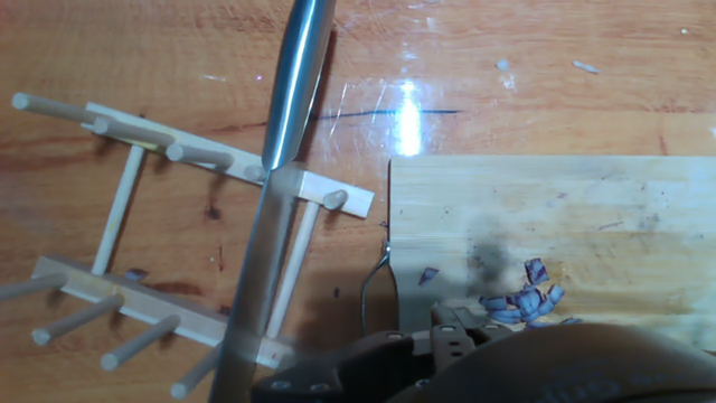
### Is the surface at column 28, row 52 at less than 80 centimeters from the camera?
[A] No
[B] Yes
B

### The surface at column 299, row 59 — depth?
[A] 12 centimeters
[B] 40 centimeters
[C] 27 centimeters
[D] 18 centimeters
C

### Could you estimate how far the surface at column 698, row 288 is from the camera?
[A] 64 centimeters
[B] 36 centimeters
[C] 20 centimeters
B

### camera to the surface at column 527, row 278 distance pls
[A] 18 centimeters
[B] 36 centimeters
B

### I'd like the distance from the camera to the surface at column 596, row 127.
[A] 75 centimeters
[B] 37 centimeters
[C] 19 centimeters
B

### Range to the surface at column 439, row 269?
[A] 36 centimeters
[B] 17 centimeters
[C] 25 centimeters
A

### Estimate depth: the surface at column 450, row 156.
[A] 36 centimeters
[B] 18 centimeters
A

